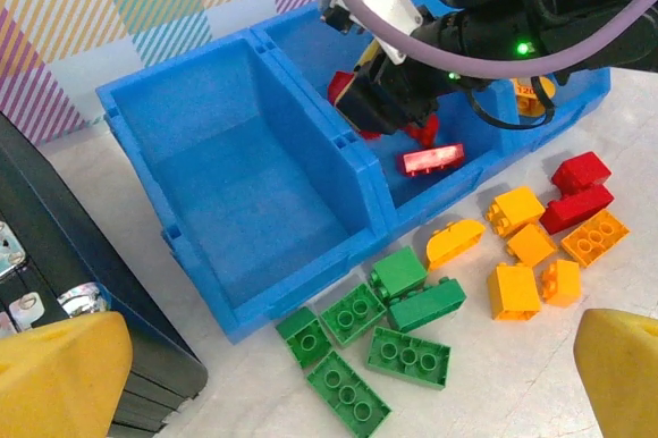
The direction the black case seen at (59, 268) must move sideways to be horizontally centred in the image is right.
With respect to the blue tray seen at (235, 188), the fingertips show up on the right side of the frame.
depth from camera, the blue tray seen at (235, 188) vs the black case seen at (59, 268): farther
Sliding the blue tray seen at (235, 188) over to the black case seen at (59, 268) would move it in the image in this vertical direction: down.
